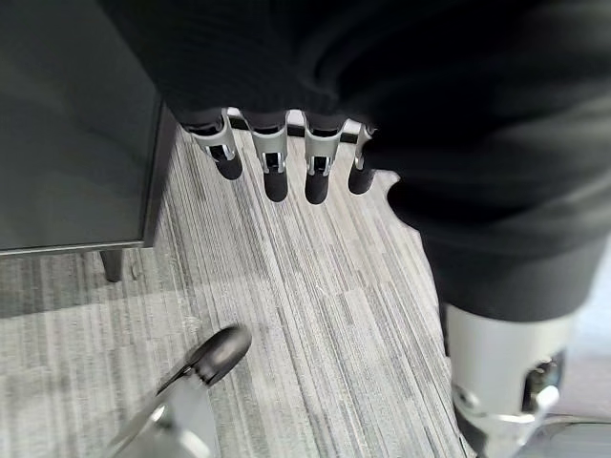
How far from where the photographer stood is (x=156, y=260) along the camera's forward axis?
24.10 inches

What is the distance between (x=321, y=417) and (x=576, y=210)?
726mm

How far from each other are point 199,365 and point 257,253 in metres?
0.28

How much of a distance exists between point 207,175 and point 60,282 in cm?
37.4

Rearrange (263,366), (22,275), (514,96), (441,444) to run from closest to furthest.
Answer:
1. (514,96)
2. (22,275)
3. (263,366)
4. (441,444)

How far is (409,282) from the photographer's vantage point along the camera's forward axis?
1.01 m

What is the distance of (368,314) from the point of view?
0.86 m

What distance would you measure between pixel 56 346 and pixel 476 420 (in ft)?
2.00

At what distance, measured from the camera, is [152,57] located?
2.81 inches

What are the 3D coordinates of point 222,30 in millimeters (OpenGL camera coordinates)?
(-19, 45, -63)

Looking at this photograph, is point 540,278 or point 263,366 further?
point 263,366

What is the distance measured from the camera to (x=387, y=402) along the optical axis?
2.559 ft

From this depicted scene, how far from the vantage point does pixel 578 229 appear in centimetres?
6.1

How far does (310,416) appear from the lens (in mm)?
658

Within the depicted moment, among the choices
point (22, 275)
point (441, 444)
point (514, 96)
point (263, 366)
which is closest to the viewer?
point (514, 96)

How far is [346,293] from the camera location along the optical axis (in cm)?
84.2

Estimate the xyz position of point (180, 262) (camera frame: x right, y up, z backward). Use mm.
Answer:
(-278, -37, -637)

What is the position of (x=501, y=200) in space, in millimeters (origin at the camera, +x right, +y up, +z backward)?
(39, 9, -61)

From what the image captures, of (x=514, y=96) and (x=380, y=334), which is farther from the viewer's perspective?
(x=380, y=334)

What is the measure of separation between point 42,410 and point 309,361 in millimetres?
477

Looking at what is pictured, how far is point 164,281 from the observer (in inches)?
23.90

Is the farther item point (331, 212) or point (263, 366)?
point (331, 212)

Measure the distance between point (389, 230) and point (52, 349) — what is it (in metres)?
0.92
